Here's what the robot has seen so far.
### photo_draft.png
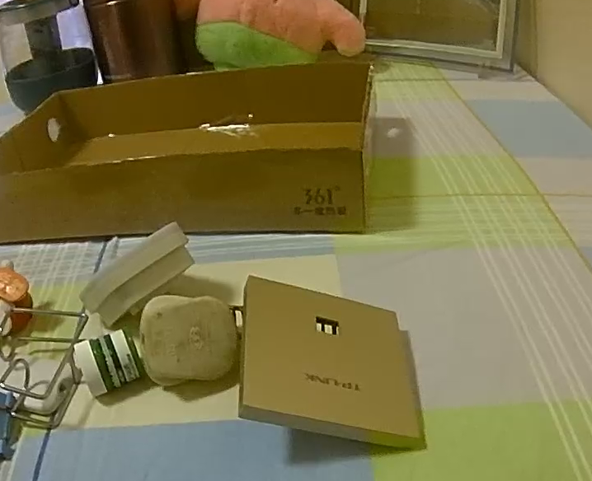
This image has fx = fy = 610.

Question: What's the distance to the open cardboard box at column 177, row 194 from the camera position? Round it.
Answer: Approximately 44 cm.

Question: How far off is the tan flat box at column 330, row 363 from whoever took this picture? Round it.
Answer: Approximately 29 cm.

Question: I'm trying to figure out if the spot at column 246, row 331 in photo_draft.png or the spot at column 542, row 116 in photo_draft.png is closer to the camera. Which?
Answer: The spot at column 246, row 331 in photo_draft.png.

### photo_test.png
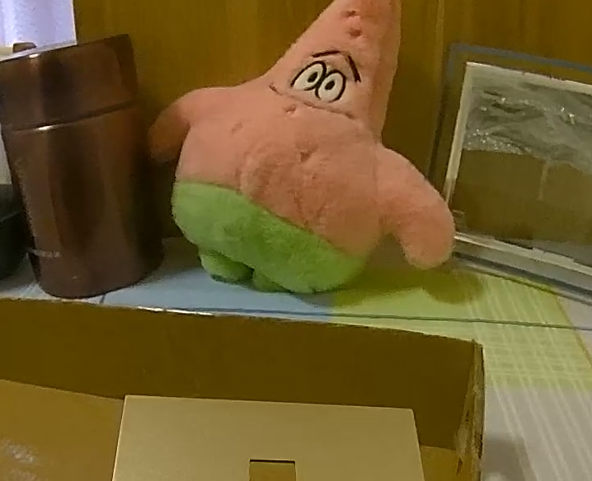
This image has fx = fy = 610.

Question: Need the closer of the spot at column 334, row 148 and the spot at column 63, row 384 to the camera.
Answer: The spot at column 63, row 384.

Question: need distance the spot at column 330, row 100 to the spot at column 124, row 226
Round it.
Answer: Approximately 18 cm.

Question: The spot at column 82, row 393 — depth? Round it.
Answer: Approximately 33 cm.

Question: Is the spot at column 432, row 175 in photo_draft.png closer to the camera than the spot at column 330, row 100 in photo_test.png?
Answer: No.

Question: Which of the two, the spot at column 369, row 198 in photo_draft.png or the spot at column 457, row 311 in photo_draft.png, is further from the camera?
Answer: The spot at column 369, row 198 in photo_draft.png.

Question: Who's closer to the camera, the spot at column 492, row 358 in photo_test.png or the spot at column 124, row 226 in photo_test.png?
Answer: The spot at column 492, row 358 in photo_test.png.

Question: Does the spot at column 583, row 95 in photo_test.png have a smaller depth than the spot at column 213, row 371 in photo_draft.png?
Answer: No.

